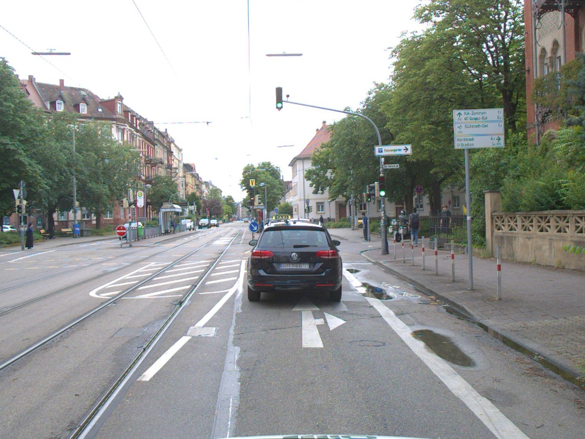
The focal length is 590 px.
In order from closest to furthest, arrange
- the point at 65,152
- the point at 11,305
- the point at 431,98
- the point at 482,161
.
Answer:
1. the point at 11,305
2. the point at 482,161
3. the point at 431,98
4. the point at 65,152

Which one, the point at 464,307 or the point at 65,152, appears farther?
the point at 65,152

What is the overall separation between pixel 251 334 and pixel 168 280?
760 cm

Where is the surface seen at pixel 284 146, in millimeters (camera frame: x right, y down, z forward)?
(-816, -6916, 58463)

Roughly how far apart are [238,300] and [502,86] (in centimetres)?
2445

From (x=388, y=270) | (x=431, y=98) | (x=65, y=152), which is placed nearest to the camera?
(x=388, y=270)

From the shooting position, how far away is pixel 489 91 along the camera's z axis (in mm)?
31610

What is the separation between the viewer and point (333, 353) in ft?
22.8

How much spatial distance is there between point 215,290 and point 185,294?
0.80 m

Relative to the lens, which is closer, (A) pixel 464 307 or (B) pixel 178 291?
(A) pixel 464 307

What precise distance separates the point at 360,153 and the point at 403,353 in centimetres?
3800

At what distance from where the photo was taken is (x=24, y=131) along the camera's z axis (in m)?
44.1

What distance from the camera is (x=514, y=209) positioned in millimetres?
17041

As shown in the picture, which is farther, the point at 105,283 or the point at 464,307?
the point at 105,283

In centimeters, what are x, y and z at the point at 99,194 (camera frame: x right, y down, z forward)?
(-1997, -243, 6122)

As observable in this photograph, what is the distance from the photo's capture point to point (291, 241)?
10.1 meters

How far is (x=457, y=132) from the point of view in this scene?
1193 centimetres

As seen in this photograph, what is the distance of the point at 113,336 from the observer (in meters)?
7.86

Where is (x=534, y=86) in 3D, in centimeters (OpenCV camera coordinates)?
(961, -503, 2330)

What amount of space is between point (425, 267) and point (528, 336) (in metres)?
8.57

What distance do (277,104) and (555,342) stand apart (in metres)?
17.4

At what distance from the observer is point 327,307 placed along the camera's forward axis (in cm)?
1039

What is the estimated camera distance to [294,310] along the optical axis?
1026cm
